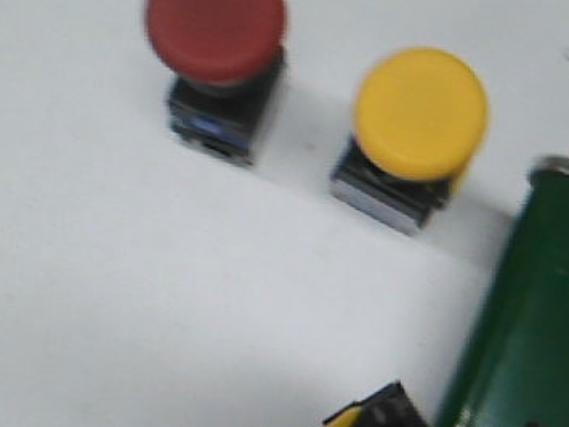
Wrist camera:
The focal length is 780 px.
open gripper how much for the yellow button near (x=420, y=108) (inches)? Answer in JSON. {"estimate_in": 1.4}
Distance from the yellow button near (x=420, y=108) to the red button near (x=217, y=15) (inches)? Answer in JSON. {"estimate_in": 2.4}
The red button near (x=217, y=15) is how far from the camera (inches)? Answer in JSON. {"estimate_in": 8.5}
